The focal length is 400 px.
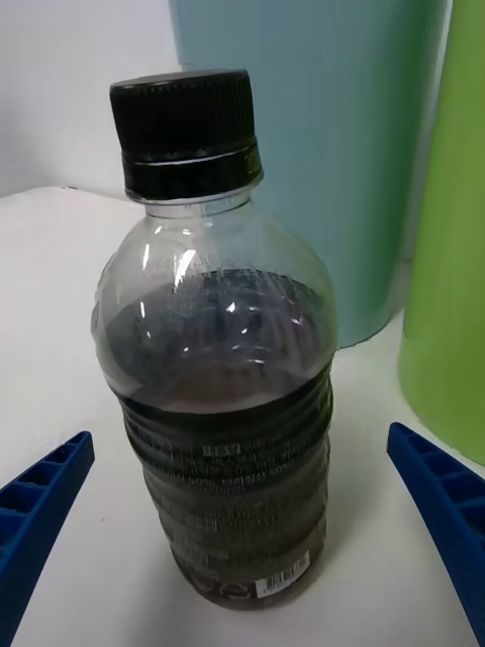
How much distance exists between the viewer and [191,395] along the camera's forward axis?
0.089 meters

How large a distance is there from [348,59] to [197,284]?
0.166 m

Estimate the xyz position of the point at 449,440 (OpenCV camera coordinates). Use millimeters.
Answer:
(115, 62, 215)

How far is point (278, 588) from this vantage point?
147mm

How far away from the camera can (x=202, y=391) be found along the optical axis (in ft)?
0.290

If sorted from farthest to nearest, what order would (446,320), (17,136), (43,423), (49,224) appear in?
1. (17,136)
2. (49,224)
3. (43,423)
4. (446,320)

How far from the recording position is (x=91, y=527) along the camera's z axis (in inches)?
7.68

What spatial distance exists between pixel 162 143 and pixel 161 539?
0.177 m

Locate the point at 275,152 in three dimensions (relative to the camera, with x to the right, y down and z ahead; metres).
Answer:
(0.020, -0.095, 0.216)

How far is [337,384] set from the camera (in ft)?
0.864

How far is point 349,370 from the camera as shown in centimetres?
27.4

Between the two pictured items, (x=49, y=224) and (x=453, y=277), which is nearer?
(x=453, y=277)

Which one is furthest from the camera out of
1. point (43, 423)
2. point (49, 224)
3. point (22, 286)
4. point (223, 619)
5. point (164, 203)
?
point (49, 224)

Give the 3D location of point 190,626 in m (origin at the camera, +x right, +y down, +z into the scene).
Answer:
(-0.019, 0.120, 0.157)

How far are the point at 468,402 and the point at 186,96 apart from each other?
193 millimetres

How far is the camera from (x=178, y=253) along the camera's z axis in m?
0.088

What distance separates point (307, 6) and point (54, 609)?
28.5cm

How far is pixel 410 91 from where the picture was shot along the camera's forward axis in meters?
0.203

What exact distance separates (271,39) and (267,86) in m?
0.019

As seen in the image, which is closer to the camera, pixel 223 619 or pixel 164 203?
pixel 164 203

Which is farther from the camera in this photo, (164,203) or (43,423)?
(43,423)

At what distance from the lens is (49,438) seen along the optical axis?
0.803ft

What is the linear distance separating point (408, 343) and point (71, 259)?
0.393 m
